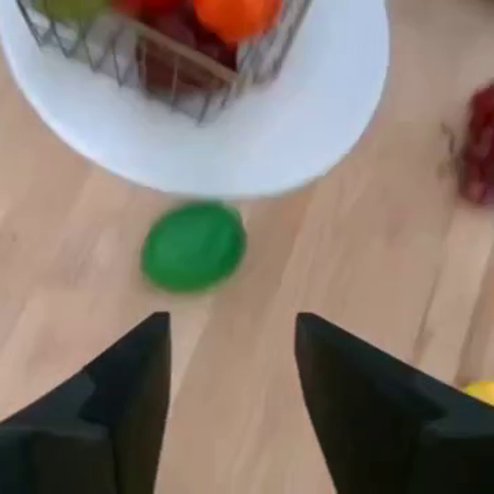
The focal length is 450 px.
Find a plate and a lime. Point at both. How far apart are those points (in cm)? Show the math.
Plate: at (286, 132), depth ≈ 41.0 cm
Lime: at (195, 242), depth ≈ 32.5 cm
Gap across the image ≈ 13.3 cm
Depth gap = 41.0 − 32.5 = 8.5 cm
Straight-line distance = √(gap across the image² + depth gap²) = √(13.3² + 8.5²) = 15.8 cm
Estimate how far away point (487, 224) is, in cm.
43.4
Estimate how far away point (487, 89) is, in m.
0.43
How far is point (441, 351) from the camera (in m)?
0.41
